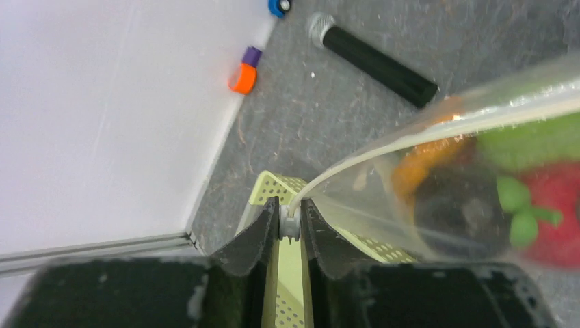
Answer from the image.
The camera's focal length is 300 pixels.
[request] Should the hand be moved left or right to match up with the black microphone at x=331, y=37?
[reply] Right.
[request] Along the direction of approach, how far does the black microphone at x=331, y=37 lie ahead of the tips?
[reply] 14.1 inches.
